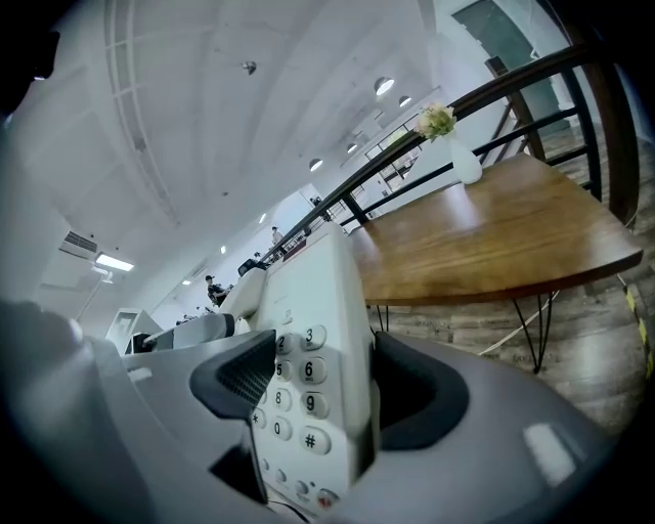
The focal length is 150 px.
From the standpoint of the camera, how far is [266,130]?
333.3 cm

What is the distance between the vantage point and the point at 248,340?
2.72 inches

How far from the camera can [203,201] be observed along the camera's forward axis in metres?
3.75

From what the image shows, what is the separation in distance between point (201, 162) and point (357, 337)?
4815 millimetres

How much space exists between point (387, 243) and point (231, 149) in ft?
15.23

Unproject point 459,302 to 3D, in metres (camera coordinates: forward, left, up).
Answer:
(0.249, -0.271, -0.086)

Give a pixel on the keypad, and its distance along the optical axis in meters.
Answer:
(297, 394), 0.069 meters

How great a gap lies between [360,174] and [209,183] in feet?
15.10

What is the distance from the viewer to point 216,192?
3.90 meters

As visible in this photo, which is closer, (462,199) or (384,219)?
(462,199)

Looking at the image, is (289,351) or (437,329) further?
(437,329)

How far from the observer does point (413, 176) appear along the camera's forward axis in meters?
1.82

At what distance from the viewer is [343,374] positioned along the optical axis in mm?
62

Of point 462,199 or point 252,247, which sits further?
point 252,247

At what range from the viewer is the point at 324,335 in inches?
3.14

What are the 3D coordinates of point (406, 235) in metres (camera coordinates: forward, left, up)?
(0.560, -0.321, 0.093)

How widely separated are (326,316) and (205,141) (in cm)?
458.9

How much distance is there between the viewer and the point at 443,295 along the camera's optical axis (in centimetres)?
27.3
